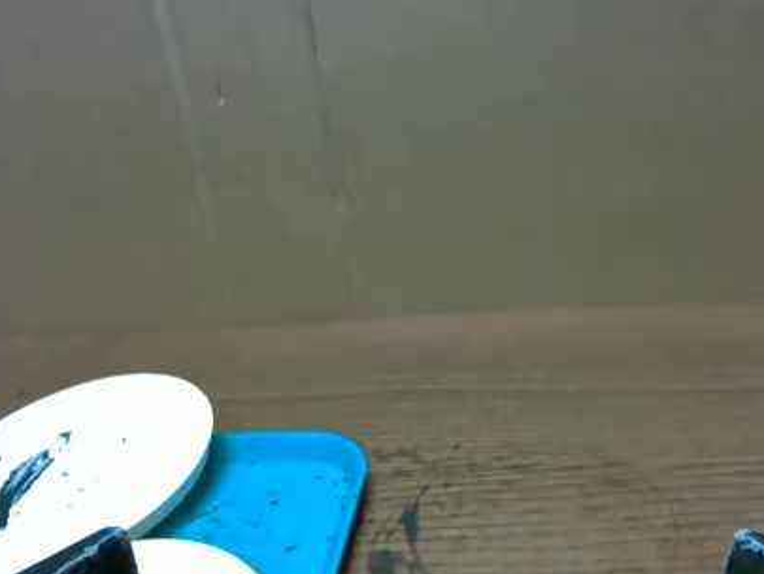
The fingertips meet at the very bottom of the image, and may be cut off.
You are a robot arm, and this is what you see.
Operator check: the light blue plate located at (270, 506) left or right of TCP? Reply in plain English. That's left.
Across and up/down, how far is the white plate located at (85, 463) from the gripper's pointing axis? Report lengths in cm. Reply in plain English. To center the white plate located at (85, 463) on the tool axis, the gripper moves 24.0 centimeters left and 18.6 centimeters down.
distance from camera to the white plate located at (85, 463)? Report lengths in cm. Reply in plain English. The white plate located at (85, 463) sits about 42.5 centimeters away.
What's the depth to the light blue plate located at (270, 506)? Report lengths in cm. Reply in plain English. 38.3 centimeters, roughly.
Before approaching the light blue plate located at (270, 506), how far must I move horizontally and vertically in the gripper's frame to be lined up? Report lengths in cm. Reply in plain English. To center the light blue plate located at (270, 506) on the tool axis, the gripper moves 9.9 centimeters left and 18.4 centimeters down.
